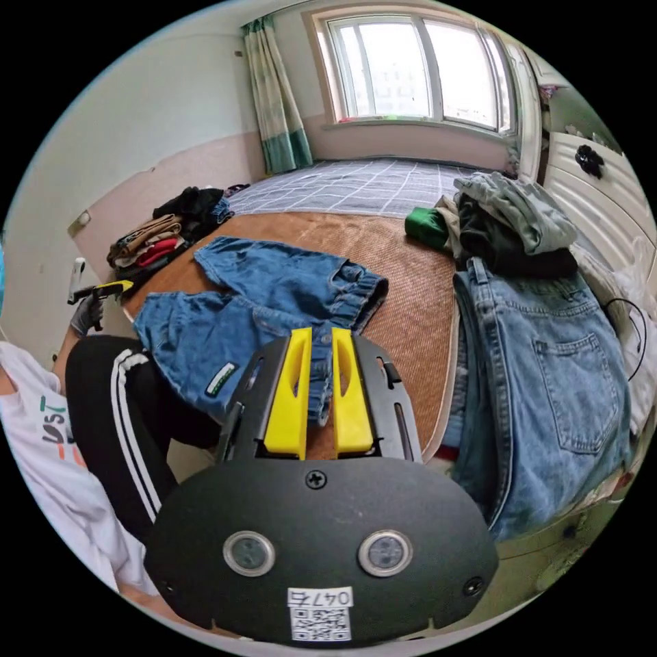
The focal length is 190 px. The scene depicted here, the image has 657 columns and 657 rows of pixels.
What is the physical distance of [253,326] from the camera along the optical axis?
1.145ft

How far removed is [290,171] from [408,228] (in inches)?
80.28

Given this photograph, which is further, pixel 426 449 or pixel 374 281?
pixel 374 281

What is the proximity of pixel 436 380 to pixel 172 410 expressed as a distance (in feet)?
2.070

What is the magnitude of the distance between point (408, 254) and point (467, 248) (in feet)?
0.514

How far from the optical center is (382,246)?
0.484 m

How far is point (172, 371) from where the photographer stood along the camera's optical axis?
33.5 cm

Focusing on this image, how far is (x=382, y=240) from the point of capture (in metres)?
0.501

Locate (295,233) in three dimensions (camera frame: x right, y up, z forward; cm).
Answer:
(-12.4, 35.1, 61.4)

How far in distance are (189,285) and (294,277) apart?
39.6 centimetres

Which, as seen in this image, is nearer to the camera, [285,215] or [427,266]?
[427,266]

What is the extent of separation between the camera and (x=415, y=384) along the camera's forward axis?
262 millimetres

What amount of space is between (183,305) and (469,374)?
2.109ft

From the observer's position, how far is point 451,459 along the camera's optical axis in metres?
0.198

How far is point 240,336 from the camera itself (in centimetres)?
34.3

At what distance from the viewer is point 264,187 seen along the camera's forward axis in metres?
1.290

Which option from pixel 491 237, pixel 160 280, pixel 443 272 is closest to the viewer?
pixel 491 237

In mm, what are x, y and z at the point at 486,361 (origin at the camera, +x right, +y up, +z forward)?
(197, -35, 195)

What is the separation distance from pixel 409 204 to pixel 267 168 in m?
2.116

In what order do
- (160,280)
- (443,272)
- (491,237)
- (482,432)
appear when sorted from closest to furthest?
(482,432) → (491,237) → (443,272) → (160,280)

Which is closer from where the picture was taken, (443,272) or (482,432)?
(482,432)

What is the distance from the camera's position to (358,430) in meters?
0.065

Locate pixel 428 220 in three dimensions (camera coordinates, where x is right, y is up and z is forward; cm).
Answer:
(27.1, 31.1, 43.8)
